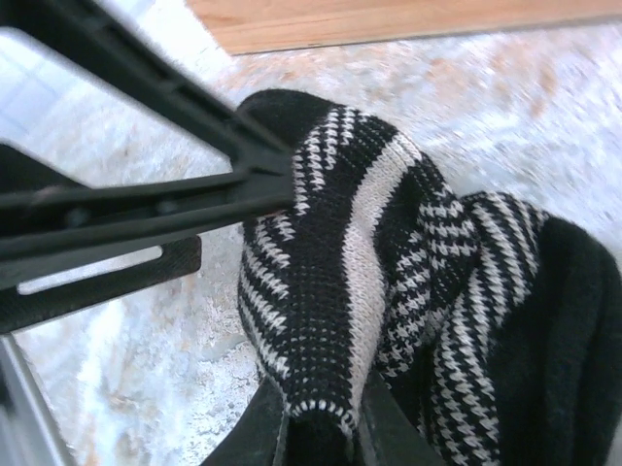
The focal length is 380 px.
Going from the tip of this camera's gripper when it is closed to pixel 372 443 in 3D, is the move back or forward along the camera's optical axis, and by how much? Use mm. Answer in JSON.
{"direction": "back", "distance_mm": 39}

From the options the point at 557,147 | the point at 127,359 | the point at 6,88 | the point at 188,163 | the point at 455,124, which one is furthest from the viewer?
the point at 6,88

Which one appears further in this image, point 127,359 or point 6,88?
point 6,88

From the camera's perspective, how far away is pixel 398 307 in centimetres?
8.8

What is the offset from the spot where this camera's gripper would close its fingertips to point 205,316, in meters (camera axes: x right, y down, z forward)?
(-0.049, 0.002, 0.070)

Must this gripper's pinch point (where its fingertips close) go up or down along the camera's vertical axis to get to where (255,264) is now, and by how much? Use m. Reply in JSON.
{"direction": "up", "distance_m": 0.028}

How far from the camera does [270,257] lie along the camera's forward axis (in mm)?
84

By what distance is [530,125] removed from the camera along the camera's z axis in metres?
0.131

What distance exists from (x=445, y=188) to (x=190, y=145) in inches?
7.72

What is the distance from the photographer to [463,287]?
90 millimetres

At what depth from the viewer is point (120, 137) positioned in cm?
31.4

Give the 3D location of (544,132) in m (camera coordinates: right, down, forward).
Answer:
(0.078, -0.034, 0.128)

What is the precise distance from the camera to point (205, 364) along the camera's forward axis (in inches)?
5.99

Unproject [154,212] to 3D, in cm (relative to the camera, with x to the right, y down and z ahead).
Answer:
(-2.8, -0.4, 6.6)

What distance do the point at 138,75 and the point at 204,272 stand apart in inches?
4.72

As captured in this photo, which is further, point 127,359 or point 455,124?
point 127,359

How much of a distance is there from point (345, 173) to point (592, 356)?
7.1 cm

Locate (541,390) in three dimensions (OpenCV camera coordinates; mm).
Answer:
(50, 35, 83)

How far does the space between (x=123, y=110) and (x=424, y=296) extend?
345 mm

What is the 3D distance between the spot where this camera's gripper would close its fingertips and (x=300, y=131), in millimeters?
62

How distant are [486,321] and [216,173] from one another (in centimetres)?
16.9

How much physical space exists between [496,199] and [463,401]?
0.167 feet

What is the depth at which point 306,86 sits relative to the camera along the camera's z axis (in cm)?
21.2

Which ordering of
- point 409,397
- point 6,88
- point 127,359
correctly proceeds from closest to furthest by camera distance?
point 409,397 → point 127,359 → point 6,88

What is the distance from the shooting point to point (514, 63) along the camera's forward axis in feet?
0.486

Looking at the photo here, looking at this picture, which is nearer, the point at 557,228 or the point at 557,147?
the point at 557,228

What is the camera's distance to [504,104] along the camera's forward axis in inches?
5.56
